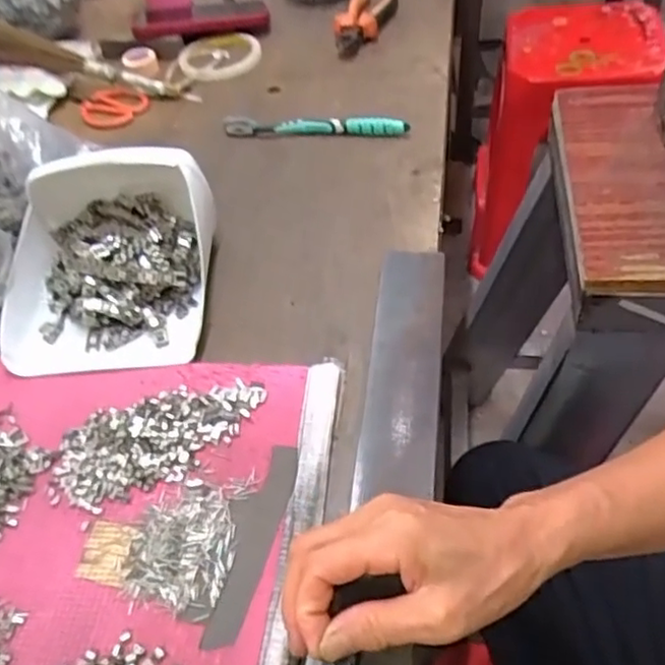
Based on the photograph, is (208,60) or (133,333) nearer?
(133,333)

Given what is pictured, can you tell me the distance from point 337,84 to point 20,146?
13.25 inches

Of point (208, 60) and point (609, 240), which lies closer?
point (609, 240)

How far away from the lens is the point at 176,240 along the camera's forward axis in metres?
0.54

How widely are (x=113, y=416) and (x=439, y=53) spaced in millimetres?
534

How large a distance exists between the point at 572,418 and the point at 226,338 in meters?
0.36

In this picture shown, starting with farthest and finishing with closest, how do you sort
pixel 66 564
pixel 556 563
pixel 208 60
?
1. pixel 208 60
2. pixel 66 564
3. pixel 556 563

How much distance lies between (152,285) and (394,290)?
18.5 cm

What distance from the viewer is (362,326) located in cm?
49.4

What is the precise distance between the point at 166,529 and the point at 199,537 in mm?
22

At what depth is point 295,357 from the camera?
48.7 centimetres

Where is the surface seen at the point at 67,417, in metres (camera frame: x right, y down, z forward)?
(-0.182, 0.058, 0.461)

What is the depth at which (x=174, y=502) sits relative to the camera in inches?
16.06

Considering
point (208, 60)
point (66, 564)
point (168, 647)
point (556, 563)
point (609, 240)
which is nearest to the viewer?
point (556, 563)

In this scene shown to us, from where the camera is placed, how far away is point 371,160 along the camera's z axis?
2.088 ft

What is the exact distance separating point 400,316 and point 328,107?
348mm

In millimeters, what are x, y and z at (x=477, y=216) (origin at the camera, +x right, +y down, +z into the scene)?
(322, -258, 1486)

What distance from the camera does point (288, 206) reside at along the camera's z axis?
615mm

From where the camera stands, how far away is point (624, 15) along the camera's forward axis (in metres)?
1.29

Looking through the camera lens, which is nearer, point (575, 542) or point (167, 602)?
point (575, 542)

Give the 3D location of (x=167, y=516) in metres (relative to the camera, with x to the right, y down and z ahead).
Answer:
(-0.099, 0.110, 0.402)

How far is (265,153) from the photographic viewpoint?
0.66 metres

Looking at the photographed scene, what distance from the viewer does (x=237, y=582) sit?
37.4 cm
